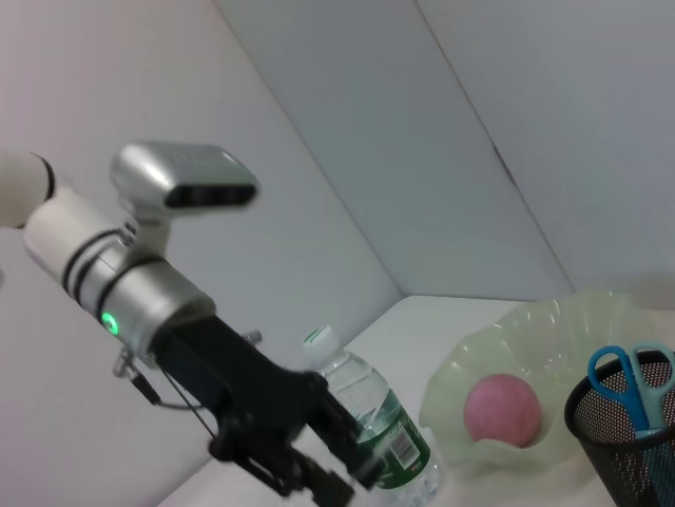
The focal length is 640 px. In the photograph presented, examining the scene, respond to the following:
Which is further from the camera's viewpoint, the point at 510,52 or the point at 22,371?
the point at 22,371

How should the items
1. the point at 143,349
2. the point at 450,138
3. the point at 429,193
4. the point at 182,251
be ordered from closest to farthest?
1. the point at 143,349
2. the point at 450,138
3. the point at 429,193
4. the point at 182,251

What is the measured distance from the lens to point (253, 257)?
38.27 inches

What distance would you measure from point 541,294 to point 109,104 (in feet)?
2.06

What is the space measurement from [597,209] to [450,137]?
182 mm

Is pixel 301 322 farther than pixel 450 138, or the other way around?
pixel 301 322

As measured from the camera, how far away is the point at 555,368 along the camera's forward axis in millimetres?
624

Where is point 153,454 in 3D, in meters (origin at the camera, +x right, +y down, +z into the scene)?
(-0.267, 0.279, 0.901)

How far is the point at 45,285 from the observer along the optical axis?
0.85m

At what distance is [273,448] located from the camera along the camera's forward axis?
1.301 feet

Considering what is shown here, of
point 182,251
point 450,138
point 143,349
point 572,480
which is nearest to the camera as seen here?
point 143,349

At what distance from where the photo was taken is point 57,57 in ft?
2.83

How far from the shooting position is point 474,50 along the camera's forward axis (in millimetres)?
605

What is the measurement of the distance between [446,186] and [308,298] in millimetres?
330

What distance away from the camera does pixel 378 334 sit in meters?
0.98

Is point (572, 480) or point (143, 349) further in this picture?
point (572, 480)

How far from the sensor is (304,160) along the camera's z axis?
1.01 meters

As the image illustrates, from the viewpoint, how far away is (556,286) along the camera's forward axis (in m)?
0.73

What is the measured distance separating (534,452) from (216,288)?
579mm

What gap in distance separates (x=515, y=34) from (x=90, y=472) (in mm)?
754

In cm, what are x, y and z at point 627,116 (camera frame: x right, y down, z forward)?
(22.7, -11.1, 52.0)

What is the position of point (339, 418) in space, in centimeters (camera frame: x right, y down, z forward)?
(-0.4, 11.0, 43.1)

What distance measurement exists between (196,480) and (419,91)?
0.59 metres
